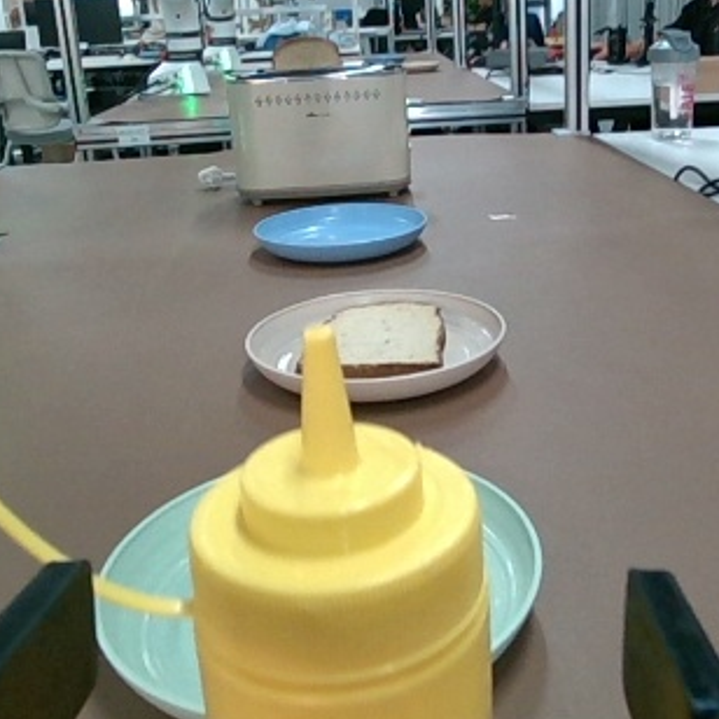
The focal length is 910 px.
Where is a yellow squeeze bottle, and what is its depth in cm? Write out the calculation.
Pixel: (337, 549)
Opposite edges: (195, 579), (482, 569)
Apparent span = sqrt((482 - 195)^2 + (579 - 569)^2) = 287 px
Physical span ≈ 5.7 cm
Depth = focal length * physical span / apparent span = 910 * 5.7 / 287 = 18.1 cm
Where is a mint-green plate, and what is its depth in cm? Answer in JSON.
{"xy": [150, 647], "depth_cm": 37.1}
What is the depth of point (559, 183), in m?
1.323
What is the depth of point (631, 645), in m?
0.142
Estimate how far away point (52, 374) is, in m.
0.698
